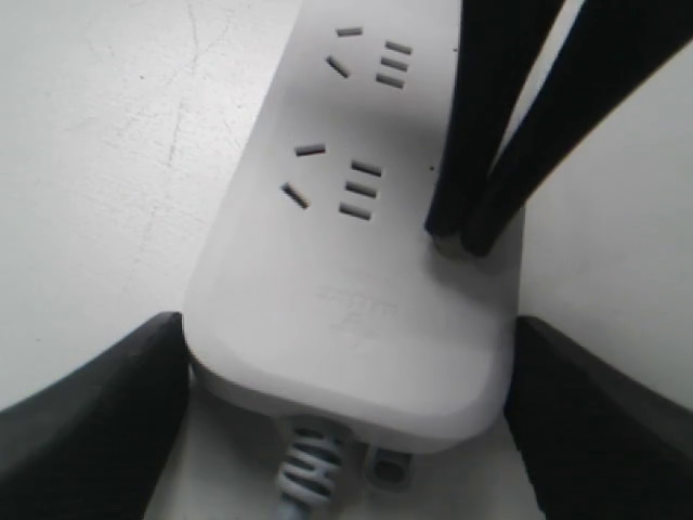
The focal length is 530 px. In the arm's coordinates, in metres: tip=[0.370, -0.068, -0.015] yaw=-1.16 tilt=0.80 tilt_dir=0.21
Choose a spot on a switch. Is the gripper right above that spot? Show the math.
Switch: pixel (446, 248)
Going straight down, the gripper lands at: (352, 378)
Error right in the picture ≈ 0.014 m
Error up in the picture ≈ 0.022 m
Picture right, in the arm's axes = (cos(yaw), sin(yaw)) = (cos(-1.16), sin(-1.16)) = (0.399, -0.917)
Picture up, in the arm's axes = (-sin(yaw), cos(yaw)) = (0.917, 0.399)
Move = error right × picture right + error up × picture up = 0.014 × (0.399, -0.917) + 0.022 × (0.917, 0.399) = (0.026, -0.004) m
New position = tip + move = (0.370, -0.068) + (0.026, -0.004) = (0.396, -0.072) m
Distance to move = √(0.026² + (-0.004)²) = 0.026 m
Lined up (within 0.02 m)? 0.026 ≥ 0.02, so no
